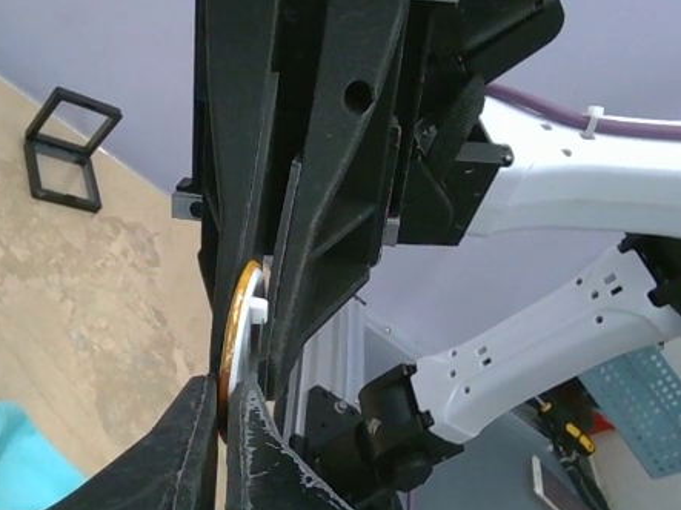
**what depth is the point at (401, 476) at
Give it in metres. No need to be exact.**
That's 0.56 metres.

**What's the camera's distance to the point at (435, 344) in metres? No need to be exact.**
Close to 0.93 metres.

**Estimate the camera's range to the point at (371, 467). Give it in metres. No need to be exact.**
Roughly 0.58 metres from the viewpoint.

